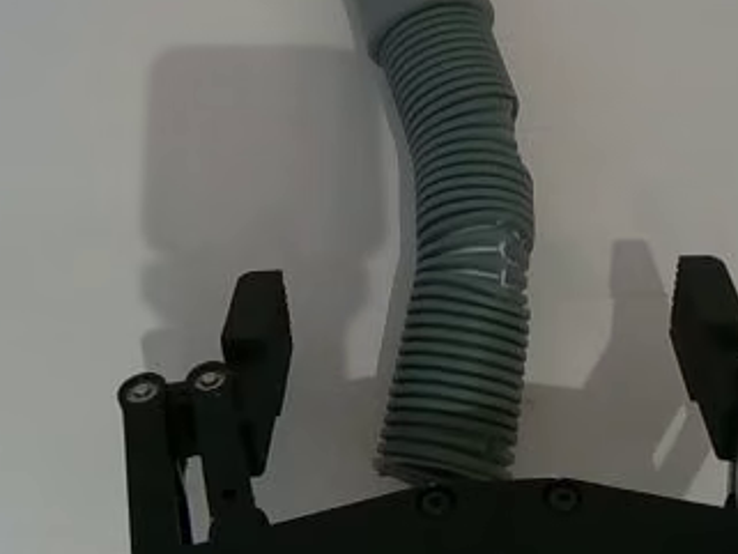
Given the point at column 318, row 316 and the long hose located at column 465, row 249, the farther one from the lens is the point at column 318, row 316.
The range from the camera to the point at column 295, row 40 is 19.6 cm.
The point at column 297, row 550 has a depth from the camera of 11.3 cm.
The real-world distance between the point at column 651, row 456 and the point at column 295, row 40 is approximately 11.4 cm.
